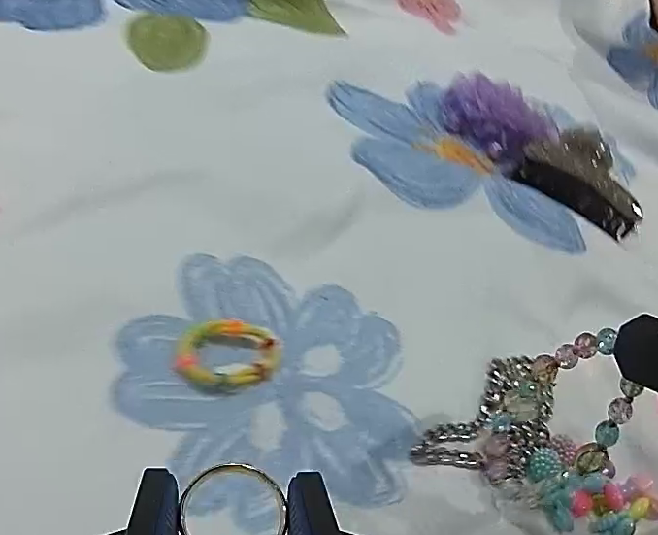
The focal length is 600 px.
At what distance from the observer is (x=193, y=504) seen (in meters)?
0.17

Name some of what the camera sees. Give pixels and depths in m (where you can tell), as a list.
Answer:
- floral sheet (84, 205): 0.227 m
- thin gold ring (234, 518)
- purple-tufted hair clip (549, 154): 0.361 m
- multicoloured ring (226, 357)

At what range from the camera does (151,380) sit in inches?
7.44

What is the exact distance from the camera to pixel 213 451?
0.18 metres

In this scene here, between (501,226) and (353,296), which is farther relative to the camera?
(501,226)

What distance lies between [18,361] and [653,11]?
2.242 feet

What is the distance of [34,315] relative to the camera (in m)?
0.19

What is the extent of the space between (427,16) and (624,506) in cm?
44.7

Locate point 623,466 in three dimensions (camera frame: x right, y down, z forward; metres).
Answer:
(0.132, 0.081, 0.230)

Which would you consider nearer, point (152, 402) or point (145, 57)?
point (152, 402)

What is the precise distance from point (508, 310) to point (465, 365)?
46 mm

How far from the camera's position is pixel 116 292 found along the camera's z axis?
0.675 feet

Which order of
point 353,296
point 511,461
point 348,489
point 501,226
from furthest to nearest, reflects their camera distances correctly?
point 501,226 > point 353,296 > point 511,461 > point 348,489

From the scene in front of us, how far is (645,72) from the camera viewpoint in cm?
56.1

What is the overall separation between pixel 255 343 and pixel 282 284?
3.2 centimetres

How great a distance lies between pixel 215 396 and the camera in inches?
7.62

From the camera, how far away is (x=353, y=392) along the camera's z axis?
21.5 centimetres

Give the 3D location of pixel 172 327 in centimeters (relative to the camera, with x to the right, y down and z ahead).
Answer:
(-5.5, 2.1, 20.5)
